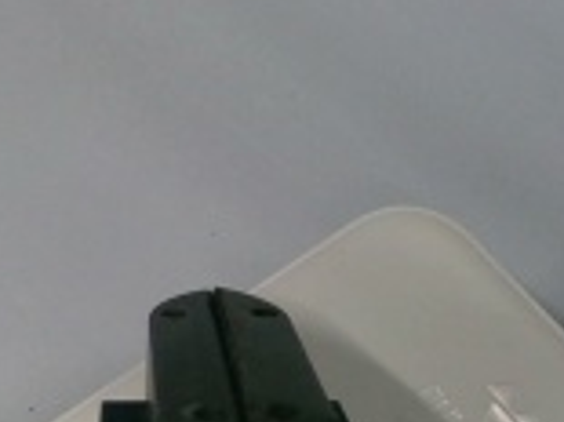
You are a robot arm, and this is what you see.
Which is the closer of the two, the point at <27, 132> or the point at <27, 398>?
point at <27, 398>

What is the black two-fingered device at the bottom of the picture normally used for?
It is normally used for gripping and picking up objects.

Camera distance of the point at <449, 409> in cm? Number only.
10.8

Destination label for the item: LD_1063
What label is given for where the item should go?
The item should go to LD_1063.

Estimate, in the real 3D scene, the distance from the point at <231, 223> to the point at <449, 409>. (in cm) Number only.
6.0

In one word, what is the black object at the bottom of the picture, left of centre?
Gripper

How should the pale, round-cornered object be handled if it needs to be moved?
Hold it gently but securely by its edge and keep it level while moving it.

